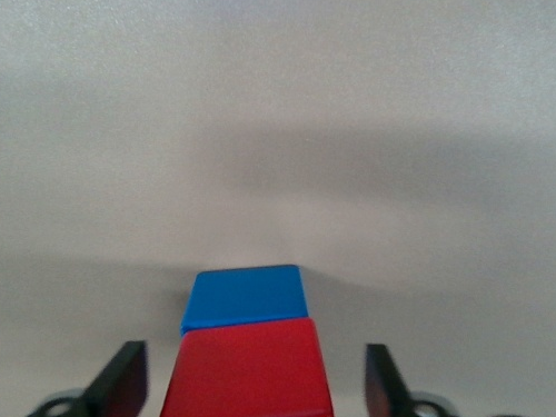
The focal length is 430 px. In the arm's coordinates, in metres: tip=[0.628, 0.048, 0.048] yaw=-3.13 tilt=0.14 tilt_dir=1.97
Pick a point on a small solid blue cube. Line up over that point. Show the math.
Small solid blue cube: pixel (239, 296)
Going straight down, the gripper lands at: (260, 359)
Gap right in the picture ≈ -0.008 m
Gap up in the picture ≈ 0.017 m
Picture right, in the arm's axes = (cos(yaw), sin(yaw)) = (cos(-3.13), sin(-3.13)) = (-1.000, -0.012)
Picture up, in the arm's axes = (-sin(yaw), cos(yaw)) = (0.012, -1.000)
Move = gap right * picture right + gap up * picture up = -0.008 * (-1.000, -0.012) + 0.017 * (0.012, -1.000) = (0.008, -0.017) m
Goal = tip + move = (0.628, 0.048) + (0.008, -0.017) = (0.636, 0.031) m
Length of the move = sqrt(0.008^2 + (-0.017)^2) = 0.019 m
Lined up before the move (within 0.02 m)? 0.019 < 0.02, so yes
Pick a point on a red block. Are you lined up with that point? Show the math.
Red block: pixel (247, 401)
Going straight down, the gripper lands at: (260, 359)
Gap right in the picture ≈ -0.003 m
Gap up in the picture ≈ 0.012 m (as if seen from straight overhead; perspective puts the point's pixel below the landing spot)
Picture right, in the arm's axes = (cos(yaw), sin(yaw)) = (cos(-3.13), sin(-3.13)) = (-1.000, -0.012)
Picture up, in the arm's axes = (-sin(yaw), cos(yaw)) = (0.012, -1.000)
Move = gap right * picture right + gap up * picture up = -0.003 * (-1.000, -0.012) + 0.012 * (0.012, -1.000) = (0.003, -0.012) m
Goal = tip + move = (0.628, 0.048) + (0.003, -0.012) = (0.631, 0.036) m
Length of the move = sqrt(0.003^2 + (-0.012)^2) = 0.012 m
Lined up (within 0.02 m)? 0.012 < 0.02, so yes
